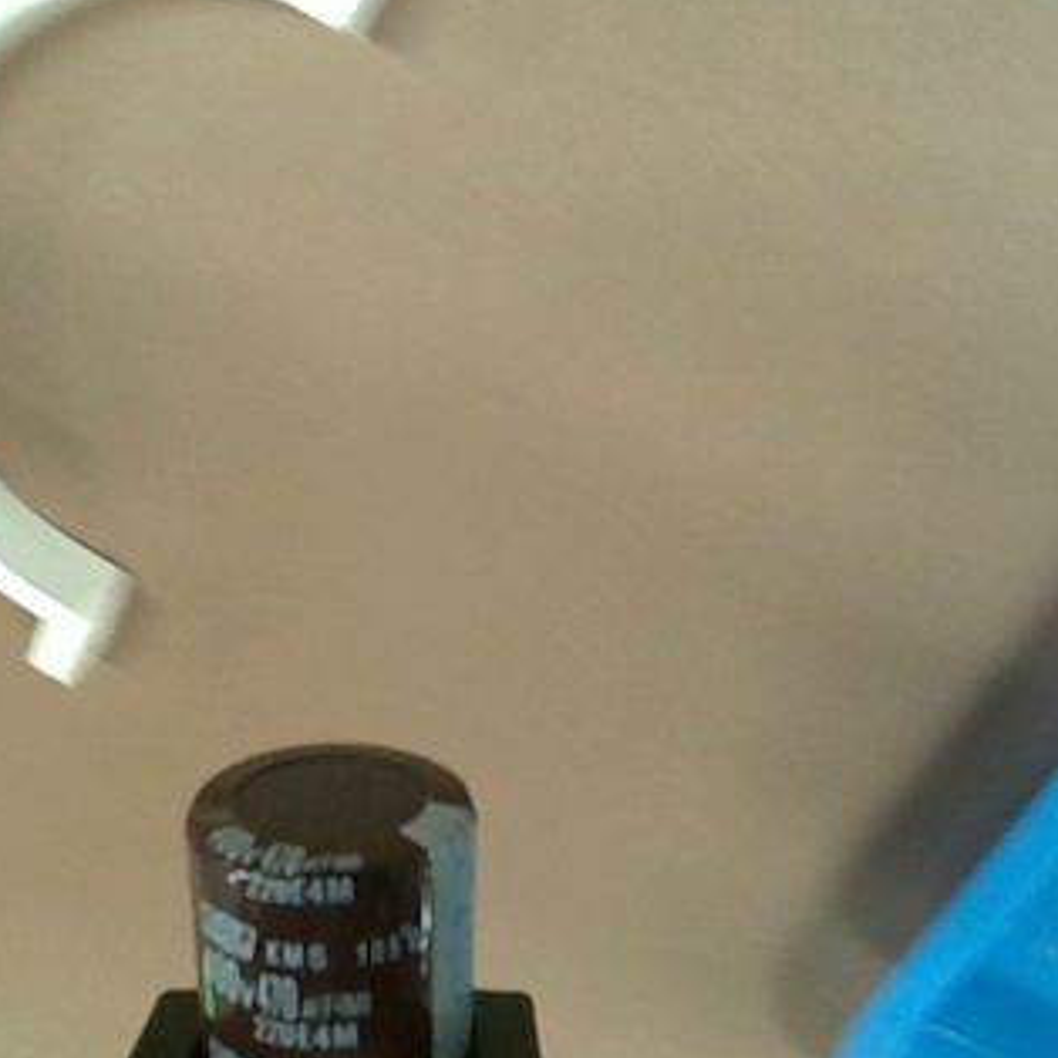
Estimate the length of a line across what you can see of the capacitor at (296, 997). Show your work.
Real size ≈ 2.8 cm
Opposite edges: (200, 997), (470, 997)
Size in pixels = 470 - 200 = 270 px
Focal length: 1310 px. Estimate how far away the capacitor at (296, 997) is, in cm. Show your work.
Depth = focal length * real size / size in pixels = 1310 * 2.8 / 270 = 13.6 cm
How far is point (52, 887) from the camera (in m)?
0.40
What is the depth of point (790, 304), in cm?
29.7
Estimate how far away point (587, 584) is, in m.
0.33
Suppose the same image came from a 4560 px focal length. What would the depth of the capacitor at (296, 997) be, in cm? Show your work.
Depth = focal length * real size / size in pixels = 4560 * 2.8 / 270 = 47.3 cm
